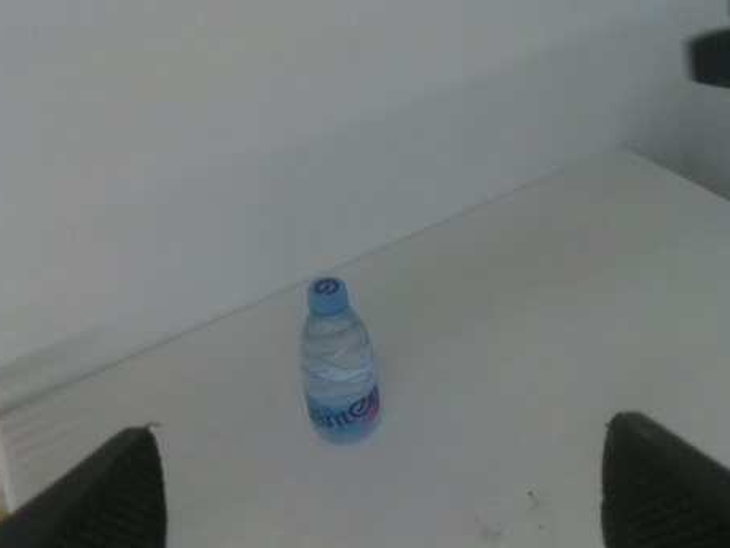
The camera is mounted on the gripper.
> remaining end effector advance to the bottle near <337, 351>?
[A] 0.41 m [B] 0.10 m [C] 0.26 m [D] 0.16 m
A
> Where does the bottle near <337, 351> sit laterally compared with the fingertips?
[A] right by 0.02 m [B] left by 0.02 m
B
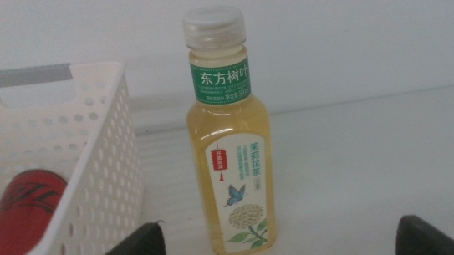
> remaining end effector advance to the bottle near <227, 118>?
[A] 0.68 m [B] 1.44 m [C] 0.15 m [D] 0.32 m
C
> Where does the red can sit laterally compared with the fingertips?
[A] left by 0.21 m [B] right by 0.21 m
A
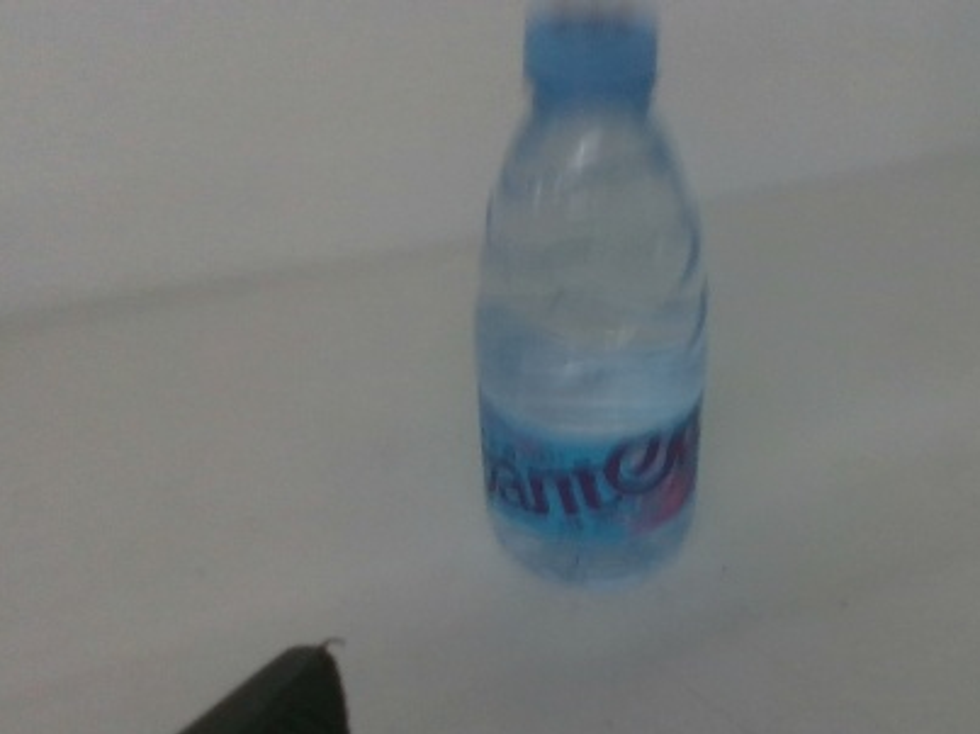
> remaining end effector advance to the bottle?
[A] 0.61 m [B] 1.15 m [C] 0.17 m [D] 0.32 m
C
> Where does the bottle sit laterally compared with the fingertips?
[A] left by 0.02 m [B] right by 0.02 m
A
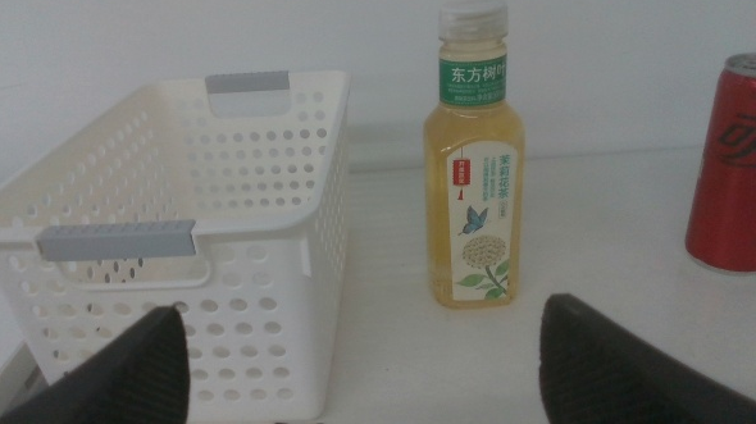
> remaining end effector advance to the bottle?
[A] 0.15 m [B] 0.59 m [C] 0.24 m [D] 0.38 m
C
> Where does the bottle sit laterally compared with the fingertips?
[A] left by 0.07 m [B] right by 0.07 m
B
